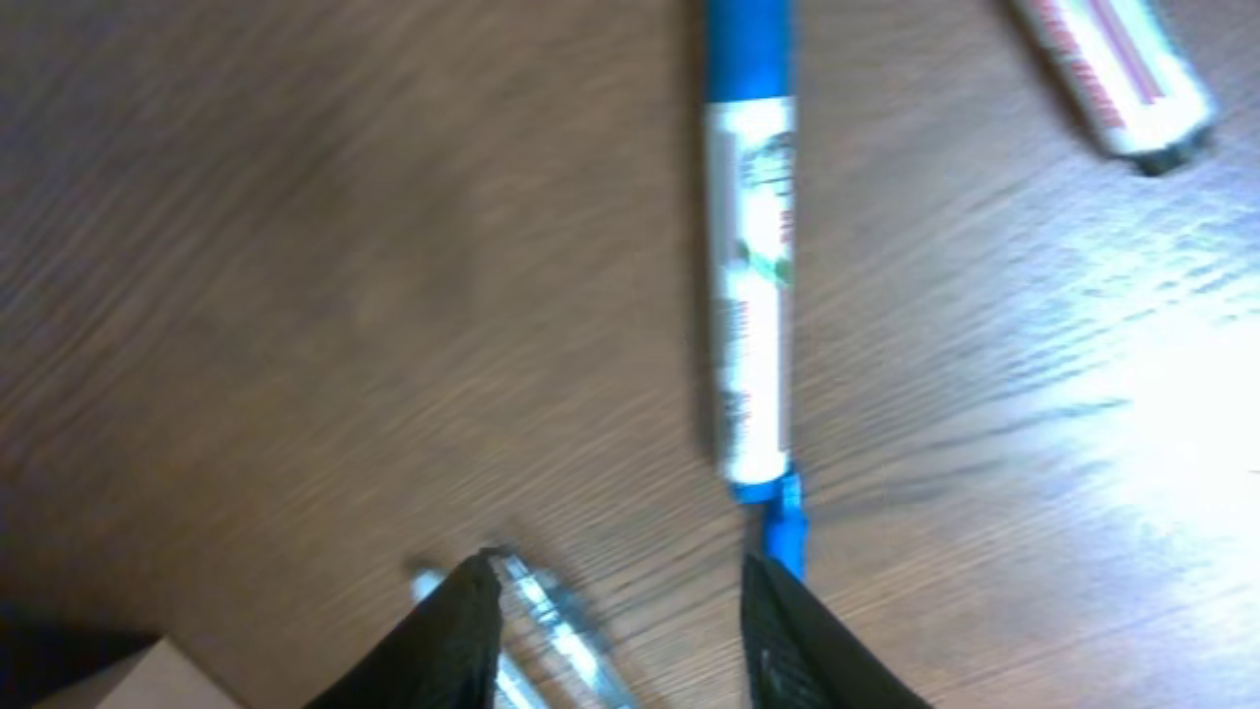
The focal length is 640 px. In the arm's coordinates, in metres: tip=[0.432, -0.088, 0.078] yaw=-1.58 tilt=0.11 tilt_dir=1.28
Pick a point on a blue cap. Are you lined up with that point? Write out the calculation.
Blue cap: at (755, 67)
Where the gripper would land: (657, 360)
Offset right in the picture ≈ 0.018 m
Offset up in the picture ≈ 0.072 m
Picture right, in the arm's axes = (cos(yaw), sin(yaw)) = (cos(-1.58), sin(-1.58)) = (-0.009, -1.000)
Picture up, in the arm's axes = (-sin(yaw), cos(yaw)) = (1.000, -0.009)
Move = offset right × picture right + offset up × picture up = 0.018 × (-0.009, -1.000) + 0.072 × (1.000, -0.009) = (0.072, -0.019) m
Goal = tip + move = (0.432, -0.088) + (0.072, -0.019) = (0.504, -0.107) m
Length of the move = √(0.072² + (-0.019)²) = 0.074 m
Lined up (within 0.02 m)? 0.074 ≥ 0.02, so no
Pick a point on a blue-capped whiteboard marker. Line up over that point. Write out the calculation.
Blue-capped whiteboard marker: at (751, 115)
Where the gripper would land: (657, 360)
Offset right in the picture ≈ 0.018 m
Offset up in the picture ≈ 0.063 m
Picture right, in the arm's axes = (cos(yaw), sin(yaw)) = (cos(-1.58), sin(-1.58)) = (-0.009, -1.000)
Picture up, in the arm's axes = (-sin(yaw), cos(yaw)) = (1.000, -0.009)
Move = offset right × picture right + offset up × picture up = 0.018 × (-0.009, -1.000) + 0.063 × (1.000, -0.009) = (0.063, -0.019) m
Goal = tip + move = (0.432, -0.088) + (0.063, -0.019) = (0.495, -0.107) m
Length of the move = √(0.063² + (-0.019)²) = 0.066 m
Lined up before moving (within 0.02 m)? 0.066 ≥ 0.02, so no
